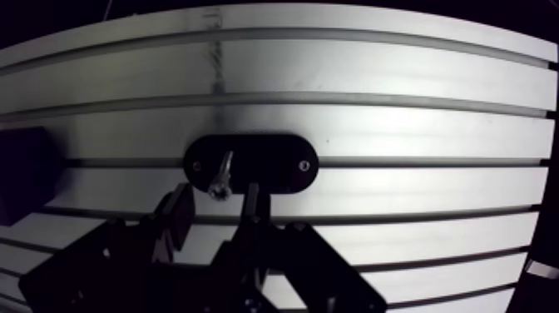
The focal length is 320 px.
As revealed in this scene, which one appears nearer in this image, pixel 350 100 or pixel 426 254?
pixel 350 100

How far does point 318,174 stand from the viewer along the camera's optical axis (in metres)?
0.241

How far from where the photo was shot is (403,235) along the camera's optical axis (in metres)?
0.265

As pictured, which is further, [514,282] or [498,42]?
[514,282]

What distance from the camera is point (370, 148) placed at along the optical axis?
0.803 ft

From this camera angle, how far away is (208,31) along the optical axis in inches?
8.99

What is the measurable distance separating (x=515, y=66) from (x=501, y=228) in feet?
0.529

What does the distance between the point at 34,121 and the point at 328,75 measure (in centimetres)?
27.9

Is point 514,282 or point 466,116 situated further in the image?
point 514,282

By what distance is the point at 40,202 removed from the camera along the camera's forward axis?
9.43 inches

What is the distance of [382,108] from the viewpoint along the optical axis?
237 mm

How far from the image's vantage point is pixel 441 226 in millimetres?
262

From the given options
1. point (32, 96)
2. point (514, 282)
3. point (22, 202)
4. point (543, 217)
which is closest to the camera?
point (22, 202)

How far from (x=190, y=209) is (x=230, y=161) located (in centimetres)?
7.2

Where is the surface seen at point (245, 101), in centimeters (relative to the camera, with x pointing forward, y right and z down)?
(24.4, -2.4, -5.0)

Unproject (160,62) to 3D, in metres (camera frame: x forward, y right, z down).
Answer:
(0.231, -0.092, -0.081)

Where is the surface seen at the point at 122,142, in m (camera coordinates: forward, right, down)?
(0.249, -0.131, -0.019)

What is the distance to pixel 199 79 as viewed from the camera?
0.769ft

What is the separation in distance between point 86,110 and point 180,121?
0.313ft

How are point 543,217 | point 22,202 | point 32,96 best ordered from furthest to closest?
1. point 543,217
2. point 32,96
3. point 22,202

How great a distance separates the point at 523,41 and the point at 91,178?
1.389ft

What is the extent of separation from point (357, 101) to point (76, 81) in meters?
0.243

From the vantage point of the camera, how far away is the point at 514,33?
214 mm
